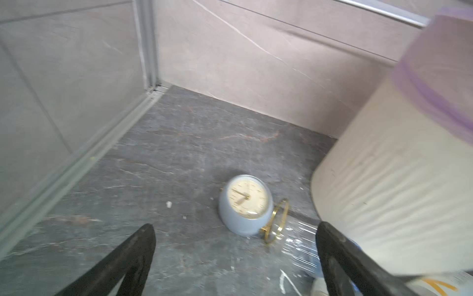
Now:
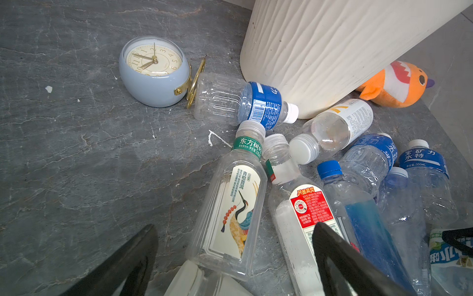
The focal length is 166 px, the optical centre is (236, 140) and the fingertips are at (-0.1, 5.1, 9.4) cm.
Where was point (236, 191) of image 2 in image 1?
out of view
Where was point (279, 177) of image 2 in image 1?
out of view
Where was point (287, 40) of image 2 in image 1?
[374, 206]
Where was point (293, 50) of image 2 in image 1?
[382, 218]
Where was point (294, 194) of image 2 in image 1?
out of view
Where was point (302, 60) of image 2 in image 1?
[393, 230]
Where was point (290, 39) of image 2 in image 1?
[377, 207]
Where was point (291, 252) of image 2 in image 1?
out of view
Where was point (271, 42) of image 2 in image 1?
[354, 199]
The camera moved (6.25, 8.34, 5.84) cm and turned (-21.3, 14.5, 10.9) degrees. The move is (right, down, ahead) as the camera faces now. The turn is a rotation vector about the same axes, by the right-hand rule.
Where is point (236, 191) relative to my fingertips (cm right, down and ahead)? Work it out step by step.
Match in image 1: out of view, so can't triangulate
Depth ≈ 16.2 cm
Right of the camera ≈ 0.0 cm
Down from the camera ≈ 4.6 cm
From the fingertips = (right, down, depth) − fingertips = (0.0, 4.6, 16.2) − (-0.1, 5.1, 9.4) = (0.1, -0.5, 6.8) cm
Would the fingertips close on that exact spot? no
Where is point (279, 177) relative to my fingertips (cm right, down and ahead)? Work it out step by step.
Match in image 1: out of view, so can't triangulate
Depth ≈ 21.7 cm
Right of the camera ≈ 5.6 cm
Down from the camera ≈ 4.5 cm
From the fingertips = (right, down, depth) − fingertips = (5.6, 4.5, 21.7) − (-0.1, 5.1, 9.4) = (5.7, -0.6, 12.3) cm
Would the fingertips close on that exact spot? no
